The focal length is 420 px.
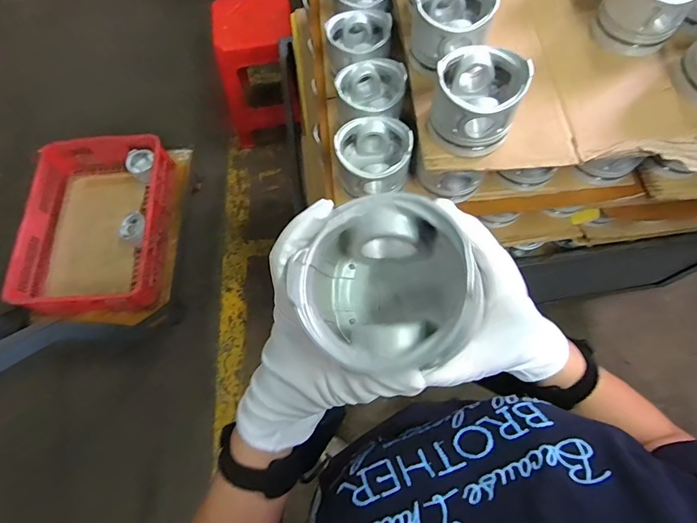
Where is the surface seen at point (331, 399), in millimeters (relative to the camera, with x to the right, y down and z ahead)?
(-10, 85, 257)

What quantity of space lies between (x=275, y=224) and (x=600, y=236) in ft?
4.09

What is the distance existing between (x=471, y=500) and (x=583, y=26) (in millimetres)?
661

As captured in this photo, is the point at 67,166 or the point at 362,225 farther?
the point at 67,166

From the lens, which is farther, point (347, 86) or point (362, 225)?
point (347, 86)

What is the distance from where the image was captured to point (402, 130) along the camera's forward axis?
58.4cm

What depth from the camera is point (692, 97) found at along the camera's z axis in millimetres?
553

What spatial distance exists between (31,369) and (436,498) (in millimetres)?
1831

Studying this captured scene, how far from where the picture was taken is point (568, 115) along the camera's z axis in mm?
553

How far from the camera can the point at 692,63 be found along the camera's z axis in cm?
53.1

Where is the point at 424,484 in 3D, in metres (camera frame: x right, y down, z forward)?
(0.049, 0.143, 0.266)

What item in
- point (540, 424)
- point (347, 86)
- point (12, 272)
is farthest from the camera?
point (12, 272)

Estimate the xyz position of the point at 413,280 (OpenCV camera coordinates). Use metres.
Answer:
(0.044, 0.013, 0.286)

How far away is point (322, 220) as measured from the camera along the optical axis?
9.52 inches

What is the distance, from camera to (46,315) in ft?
4.33

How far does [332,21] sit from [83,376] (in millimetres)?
1720

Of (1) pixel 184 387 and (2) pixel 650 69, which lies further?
(1) pixel 184 387

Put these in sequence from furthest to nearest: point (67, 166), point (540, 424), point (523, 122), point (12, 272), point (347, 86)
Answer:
1. point (67, 166)
2. point (12, 272)
3. point (347, 86)
4. point (523, 122)
5. point (540, 424)

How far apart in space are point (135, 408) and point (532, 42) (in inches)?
79.57

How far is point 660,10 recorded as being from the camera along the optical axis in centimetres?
52.8

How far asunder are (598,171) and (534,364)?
40.2cm

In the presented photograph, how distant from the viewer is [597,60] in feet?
1.89

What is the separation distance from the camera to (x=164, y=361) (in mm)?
2017
